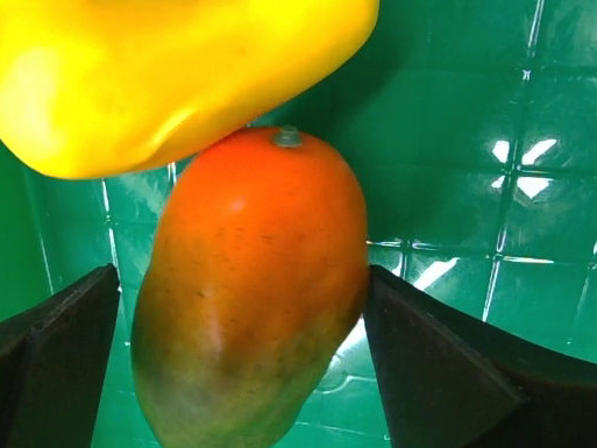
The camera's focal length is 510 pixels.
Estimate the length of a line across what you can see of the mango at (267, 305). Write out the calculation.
Actual size ≈ 5.4 cm
Edge pixels: (147, 272), (352, 329)
Size in the image = √((352 - 147)² + (329 - 272)²) = 213 px
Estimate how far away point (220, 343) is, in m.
0.111
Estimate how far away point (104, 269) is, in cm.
14.2
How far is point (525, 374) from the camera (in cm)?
7.3
